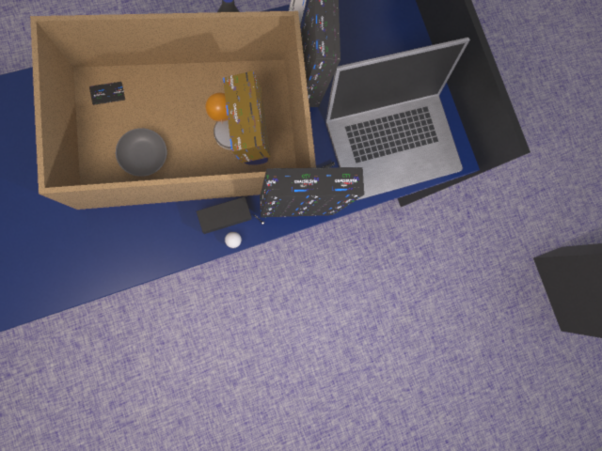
Between the box at (224, 215) and the laptop at (394, 117), what's the distance (cm)? No need to be exact. Don't use digits. Answer: fifty-seven centimetres
Along the optical axis, what's the offset from the box at (224, 215) to the spot at pixel (499, 201) (cm)? No need to be exact. Don't use digits. Answer: ninety centimetres
Estimate the camera's range to the laptop at (394, 117). In cm, please. No need to be exact. Don't use digits. Answer: one hundred twenty-seven centimetres
When you look at this photo, can you tell me which of the two, the spot at pixel (62, 160) or the spot at pixel (279, 440), is positioned farther away from the camera that took it? Answer: the spot at pixel (279, 440)
Could you tell me how far apart the spot at pixel (196, 116) and the spot at pixel (26, 50) really are (cm)? No need to be exact. Don't use digits. Answer: one hundred thirteen centimetres
Range to the spot at pixel (452, 287) (cm)? No need to be exact. Don't use digits. Answer: one hundred ninety-five centimetres
I want the one farther from the camera, the spot at pixel (307, 121) or the spot at pixel (196, 116). Answer: the spot at pixel (196, 116)
